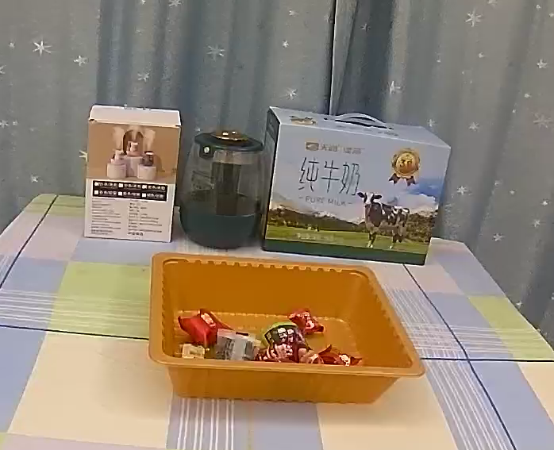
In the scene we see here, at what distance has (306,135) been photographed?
34.39 inches

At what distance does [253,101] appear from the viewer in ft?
3.493

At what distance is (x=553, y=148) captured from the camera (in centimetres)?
112.2

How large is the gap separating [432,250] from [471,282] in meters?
0.115

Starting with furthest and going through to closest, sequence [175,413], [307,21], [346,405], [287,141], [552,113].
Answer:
[552,113]
[307,21]
[287,141]
[346,405]
[175,413]

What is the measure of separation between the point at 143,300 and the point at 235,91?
51.2 cm

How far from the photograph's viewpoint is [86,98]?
1016mm

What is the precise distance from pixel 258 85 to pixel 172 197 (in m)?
0.289

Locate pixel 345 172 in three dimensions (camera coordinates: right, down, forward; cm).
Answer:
(10.5, -8.1, 90.2)

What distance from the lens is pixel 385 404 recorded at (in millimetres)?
616

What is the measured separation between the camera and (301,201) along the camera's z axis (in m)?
0.908

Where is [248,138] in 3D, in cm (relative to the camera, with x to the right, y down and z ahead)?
(-4.0, -13.1, 89.2)

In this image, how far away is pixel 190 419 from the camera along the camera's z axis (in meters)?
0.542

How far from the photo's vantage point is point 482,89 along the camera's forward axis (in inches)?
42.49

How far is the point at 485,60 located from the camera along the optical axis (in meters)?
1.060

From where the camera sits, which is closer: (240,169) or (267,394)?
(267,394)

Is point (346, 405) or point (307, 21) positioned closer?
point (346, 405)

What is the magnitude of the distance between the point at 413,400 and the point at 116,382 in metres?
0.325

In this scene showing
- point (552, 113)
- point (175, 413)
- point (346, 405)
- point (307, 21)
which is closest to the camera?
point (175, 413)

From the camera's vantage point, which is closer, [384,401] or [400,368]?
[400,368]

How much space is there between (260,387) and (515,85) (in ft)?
2.770

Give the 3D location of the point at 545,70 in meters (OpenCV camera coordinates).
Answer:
(0.541, -0.322, 1.075)

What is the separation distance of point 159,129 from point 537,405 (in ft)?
2.066
